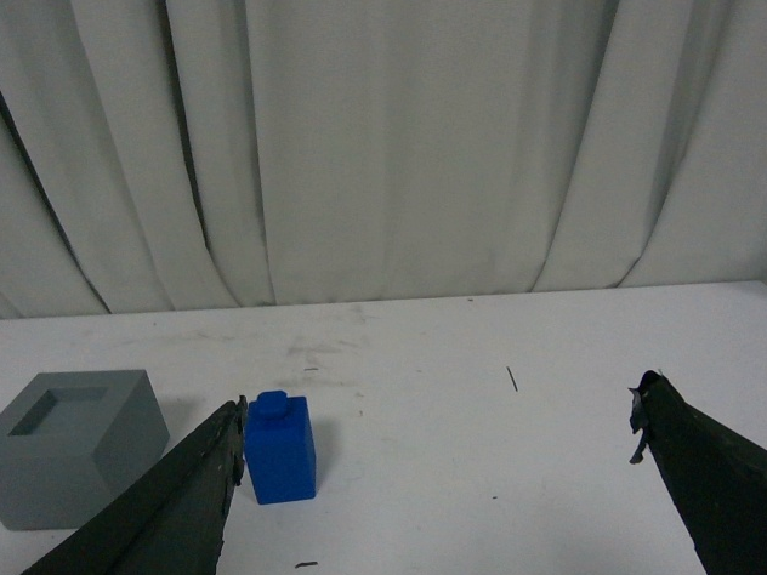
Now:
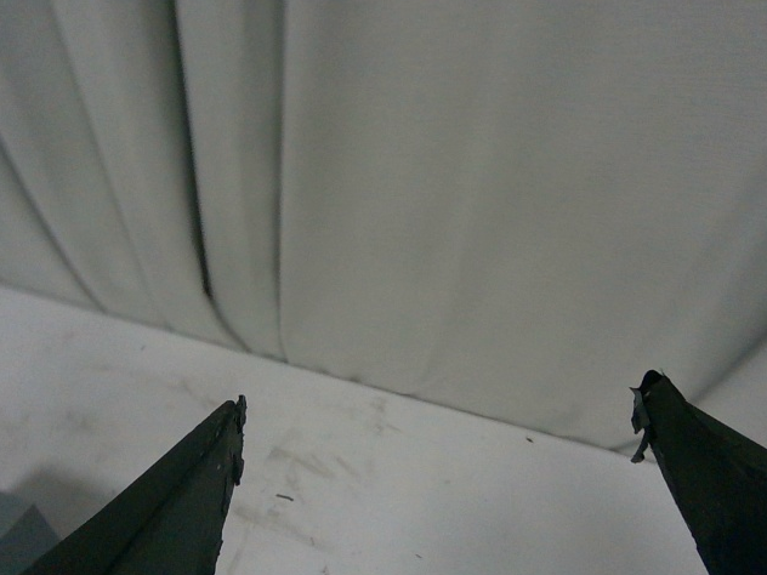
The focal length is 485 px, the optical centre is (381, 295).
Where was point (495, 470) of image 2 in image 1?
[453, 320]
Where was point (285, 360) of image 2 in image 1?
[274, 303]
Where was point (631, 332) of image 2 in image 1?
[503, 177]
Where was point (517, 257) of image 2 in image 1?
[421, 142]
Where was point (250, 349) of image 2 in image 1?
[243, 305]
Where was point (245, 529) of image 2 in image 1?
[291, 390]
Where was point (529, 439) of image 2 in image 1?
[470, 299]
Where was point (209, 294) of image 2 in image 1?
[209, 249]
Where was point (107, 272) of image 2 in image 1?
[117, 261]
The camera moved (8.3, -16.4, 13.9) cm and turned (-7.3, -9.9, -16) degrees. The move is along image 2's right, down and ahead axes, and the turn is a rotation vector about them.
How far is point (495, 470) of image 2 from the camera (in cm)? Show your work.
Same point in image 1: (453, 320)
Lens distortion: small
Corrected for the turn = (453, 320) rotated by (7.3, 9.9, 16) degrees = (539, 290)
Disparity in y = 290 − 470 = -180 px
Pixels from centre = 290 − 295 = -5 px
Depth = (focal length × move down − pixels from centre × move ahead) / disparity = (485 × (-16.4) − (-5) × 13.9) / (-180) = (-7954 − (-69.5)) / (-180) = -7884.5 / (-180) = 43.8 cm
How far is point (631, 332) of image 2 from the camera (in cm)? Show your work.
Same point in image 1: (503, 177)
Lens distortion: small
Corrected for the turn = (503, 177) rotated by (7.3, 9.9, 16) degrees = (644, 155)
Disparity in y = 155 − 332 = -177 px
Pixels from centre = 155 − 295 = -140 px
Depth = (focal length × move down − pixels from centre × move ahead) / disparity = (485 × (-16.4) − (-140) × 13.9) / (-177) = (-7954 − (-1946)) / (-177) = -6008 / (-177) = 33.9 cm
